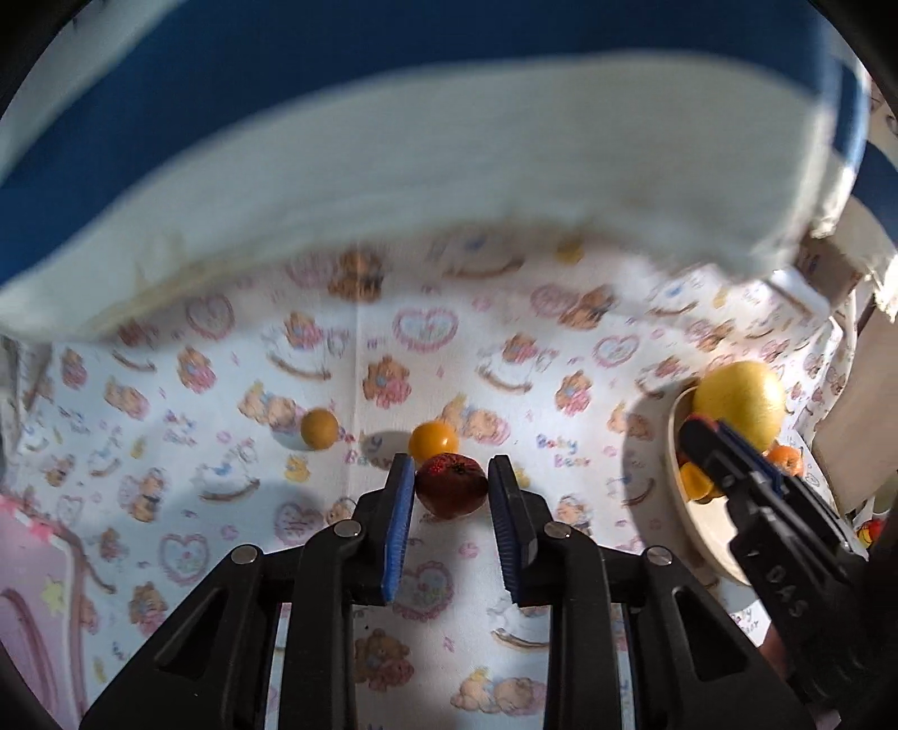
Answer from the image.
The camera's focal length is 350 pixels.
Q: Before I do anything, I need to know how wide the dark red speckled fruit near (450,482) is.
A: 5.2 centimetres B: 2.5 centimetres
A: B
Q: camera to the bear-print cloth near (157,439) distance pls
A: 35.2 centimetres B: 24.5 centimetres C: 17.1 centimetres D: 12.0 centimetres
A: C
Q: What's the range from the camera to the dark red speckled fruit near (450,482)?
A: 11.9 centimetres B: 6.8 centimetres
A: A
